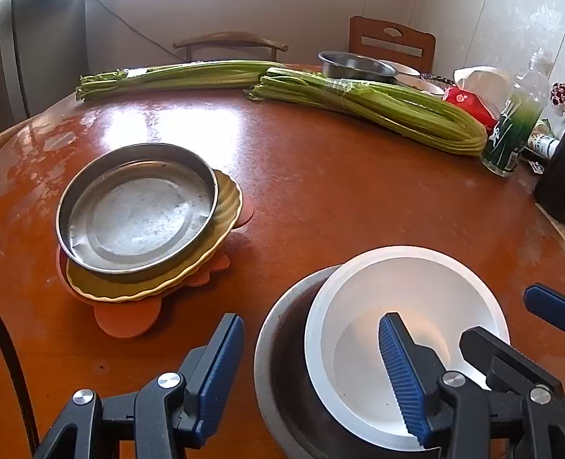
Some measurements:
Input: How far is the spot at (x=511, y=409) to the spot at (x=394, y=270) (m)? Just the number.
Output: 0.111
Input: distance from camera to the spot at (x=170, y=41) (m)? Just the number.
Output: 1.111
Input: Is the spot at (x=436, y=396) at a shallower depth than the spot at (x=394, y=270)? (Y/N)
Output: Y
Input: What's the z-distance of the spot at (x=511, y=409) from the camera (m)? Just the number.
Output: 0.057
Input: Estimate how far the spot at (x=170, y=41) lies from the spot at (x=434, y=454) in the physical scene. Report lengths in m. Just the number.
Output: 1.492
